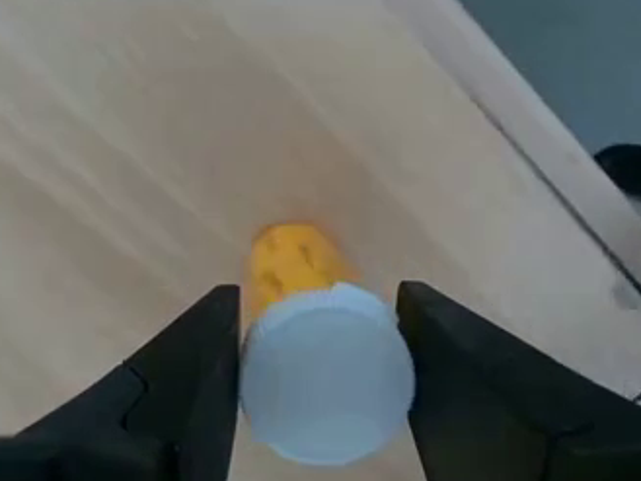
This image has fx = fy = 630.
Input: what is distance of point [554, 242] to the camera
(in m) Reply in plain English.
Output: Point [554, 242] sits about 0.154 m away.
Input: Who's farther from the camera here, point [96, 219] or the small orange bottle at pixel [322, 345]? Reply in plain English.
Output: Point [96, 219] is the more distant one.
Input: what is distance of point [225, 275] to the camera
(in m) Reply in plain English.
Output: The depth is 0.147 m.
Input: Checking: how far is point [328, 298] from my camera right now? (in m) Reply in plain English.
Output: About 0.094 m.
Input: please estimate depth for point [595, 398]
(in m) Reply in plain English.
Output: That's 0.069 m.
Input: depth from camera for point [0, 178]
(in m) Reply in plain English.
Output: 0.134 m or so.
Input: Is it more than 0.068 m from the camera to point [217, 160]? Yes or no?
Output: yes
